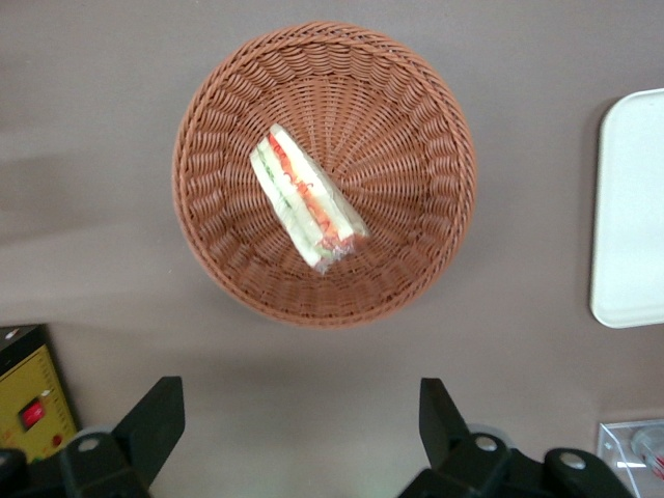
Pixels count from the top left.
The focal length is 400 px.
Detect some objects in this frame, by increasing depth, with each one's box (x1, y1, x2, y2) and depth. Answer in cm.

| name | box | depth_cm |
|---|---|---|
| wrapped sandwich | [250, 125, 368, 273] | 33.4 |
| brown wicker basket | [173, 23, 475, 328] | 40.6 |
| yellow black box | [0, 325, 78, 462] | 47.0 |
| white tray | [591, 89, 664, 328] | 47.4 |
| clear plastic container | [598, 419, 664, 498] | 53.8 |

